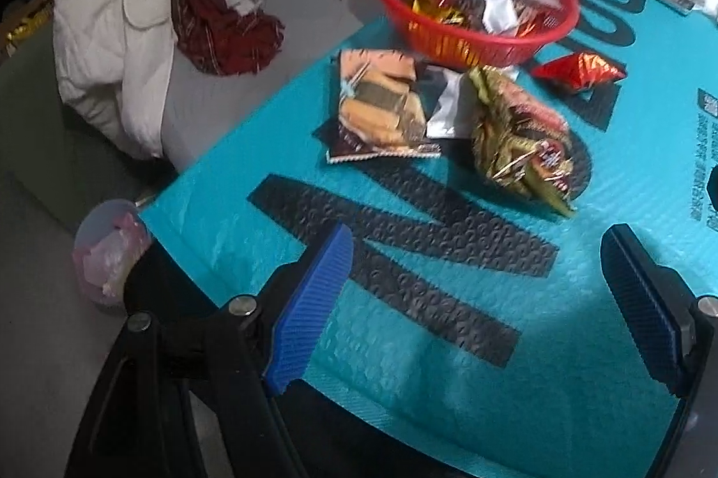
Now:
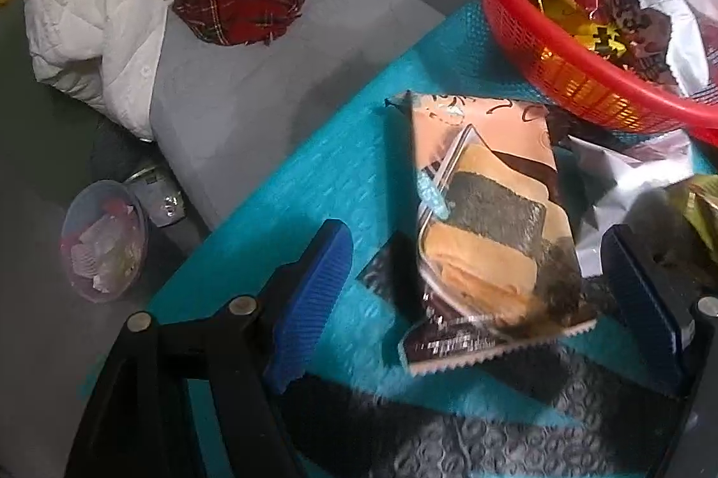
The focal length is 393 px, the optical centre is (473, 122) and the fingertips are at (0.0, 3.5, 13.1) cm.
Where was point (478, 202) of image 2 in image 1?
[371, 92]
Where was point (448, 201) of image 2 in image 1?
[355, 91]
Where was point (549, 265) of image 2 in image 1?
[406, 119]
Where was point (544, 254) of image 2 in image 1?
[404, 115]
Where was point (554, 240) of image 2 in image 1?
[410, 110]
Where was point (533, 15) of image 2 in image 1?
[397, 4]
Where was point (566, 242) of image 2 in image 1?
[417, 111]
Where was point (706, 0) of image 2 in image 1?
out of view
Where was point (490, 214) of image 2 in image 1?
[377, 97]
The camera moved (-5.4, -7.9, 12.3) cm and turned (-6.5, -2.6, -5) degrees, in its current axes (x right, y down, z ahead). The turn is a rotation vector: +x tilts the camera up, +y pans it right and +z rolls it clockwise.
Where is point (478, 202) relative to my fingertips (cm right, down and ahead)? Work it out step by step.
Same point in image 1: (371, 92)
Lens distortion: small
Corrected for the turn = (371, 92) rotated by (6.5, 2.6, 5) degrees = (393, 39)
Shift in y = 39 − 202 = -163 px
Pixels from centre = 39 − 122 = -83 px
Depth = (focal length × move down − pixels from centre × move ahead) ÷ shift = (393 × (-7.9) − (-83) × 12.3) ÷ (-163) = (-3104.7 − (-1020.9)) ÷ (-163) = -2083.8 ÷ (-163) = 12.8 cm
Right of the camera = (x − centre x) × depth ÷ focal length = (478 − 473) × 12.8 ÷ 393 = 0.2 cm
Down from the camera = (y − centre y) × depth ÷ focal length = (202 − 122) × 12.8 ÷ 393 = 2.6 cm
From the fingertips = (right, down, depth) − fingertips = (0.2, 2.6, 12.8) − (0.0, 3.5, 13.1) = (0.2, -0.9, -0.3) cm
Between the fingers? yes
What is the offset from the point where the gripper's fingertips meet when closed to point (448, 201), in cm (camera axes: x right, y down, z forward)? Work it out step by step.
Same point in image 1: (355, 91)
Lens distortion: small
Corrected for the turn = (355, 91) rotated by (6.5, 2.6, 5) degrees = (377, 37)
Shift in y = 37 − 201 = -164 px
Pixels from centre = 37 − 122 = -85 px
Depth = (focal length × move down − pixels from centre × move ahead) ÷ shift = (393 × (-7.9) − (-85) × 12.3) ÷ (-164) = (-3104.7 − (-1045.5)) ÷ (-164) = -2059.2 ÷ (-164) = 12.6 cm
Right of the camera = (x − centre x) × depth ÷ focal length = (448 − 473) × 12.6 ÷ 393 = -0.8 cm
Down from the camera = (y − centre y) × depth ÷ focal length = (201 − 122) × 12.6 ÷ 393 = 2.5 cm
From the fingertips = (right, down, depth) − fingertips = (-0.8, 2.5, 12.6) − (0.0, 3.5, 13.1) = (-0.8, -1.0, -0.5) cm
Between the fingers? maybe
